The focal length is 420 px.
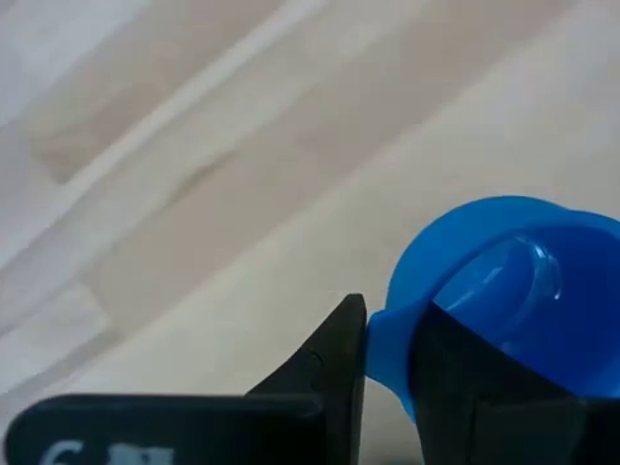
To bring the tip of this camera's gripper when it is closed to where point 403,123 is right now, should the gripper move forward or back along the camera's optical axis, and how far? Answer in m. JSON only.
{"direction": "forward", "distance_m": 0.110}

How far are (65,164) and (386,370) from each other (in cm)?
22.6

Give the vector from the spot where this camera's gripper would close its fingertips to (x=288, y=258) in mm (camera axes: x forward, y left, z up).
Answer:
(123, 30, 6)

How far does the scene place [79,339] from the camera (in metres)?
0.252

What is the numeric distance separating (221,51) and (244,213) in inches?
3.43

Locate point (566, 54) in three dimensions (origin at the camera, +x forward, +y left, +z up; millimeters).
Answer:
(204, -132, 91)

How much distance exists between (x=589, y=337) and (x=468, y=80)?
0.510 feet

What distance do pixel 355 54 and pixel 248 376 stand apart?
18.6 cm

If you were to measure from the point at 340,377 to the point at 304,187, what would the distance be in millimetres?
170

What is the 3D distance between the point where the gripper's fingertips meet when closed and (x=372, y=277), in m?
0.119

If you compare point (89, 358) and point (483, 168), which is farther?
point (89, 358)

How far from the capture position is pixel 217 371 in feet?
0.796

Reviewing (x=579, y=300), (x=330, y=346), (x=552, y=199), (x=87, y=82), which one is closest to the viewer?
(x=330, y=346)

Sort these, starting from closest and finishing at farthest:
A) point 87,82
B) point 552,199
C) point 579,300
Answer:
point 579,300, point 552,199, point 87,82

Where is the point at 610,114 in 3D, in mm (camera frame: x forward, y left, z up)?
(203, -155, 61)

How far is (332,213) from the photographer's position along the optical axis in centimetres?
22.6

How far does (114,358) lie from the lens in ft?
0.821

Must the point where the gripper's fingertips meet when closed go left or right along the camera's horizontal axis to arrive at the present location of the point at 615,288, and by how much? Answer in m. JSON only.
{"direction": "right", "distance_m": 0.055}

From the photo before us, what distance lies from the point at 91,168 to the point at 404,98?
0.577 feet

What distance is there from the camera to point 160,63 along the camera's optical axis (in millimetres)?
231

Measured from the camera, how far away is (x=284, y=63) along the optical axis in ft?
0.732

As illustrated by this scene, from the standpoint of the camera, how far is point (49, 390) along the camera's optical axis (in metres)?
0.257

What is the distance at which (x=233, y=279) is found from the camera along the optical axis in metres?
0.236

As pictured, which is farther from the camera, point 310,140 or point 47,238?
point 47,238

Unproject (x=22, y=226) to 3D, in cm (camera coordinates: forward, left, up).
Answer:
(24.9, 16.3, 0.3)

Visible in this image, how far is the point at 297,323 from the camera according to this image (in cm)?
23.4

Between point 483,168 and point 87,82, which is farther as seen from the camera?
point 87,82
